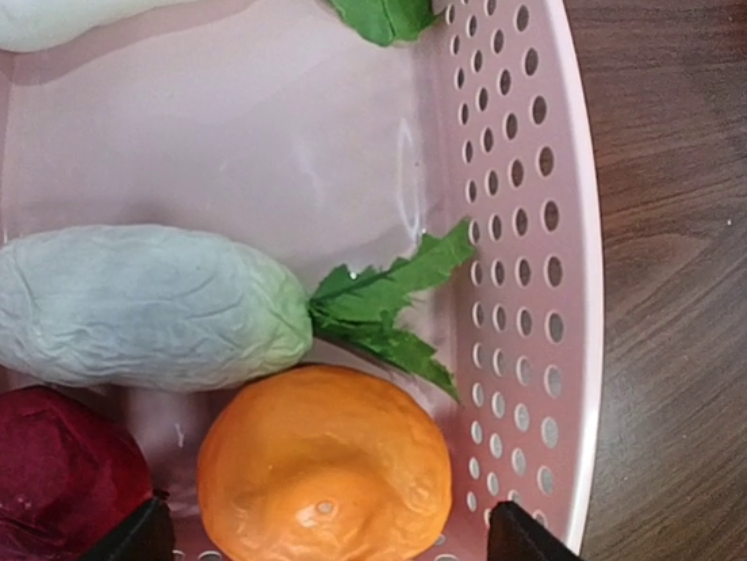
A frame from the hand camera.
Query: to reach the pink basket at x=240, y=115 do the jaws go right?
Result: No
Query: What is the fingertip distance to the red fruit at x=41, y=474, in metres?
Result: Roughly 0.082 metres.
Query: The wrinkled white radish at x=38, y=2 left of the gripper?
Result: Yes
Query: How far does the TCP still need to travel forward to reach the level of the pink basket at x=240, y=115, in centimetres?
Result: I'd say 11.8 centimetres.
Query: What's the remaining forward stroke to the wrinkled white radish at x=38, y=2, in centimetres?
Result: About 8.2 centimetres, forward only.
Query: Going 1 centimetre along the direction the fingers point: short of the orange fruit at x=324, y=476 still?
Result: Yes
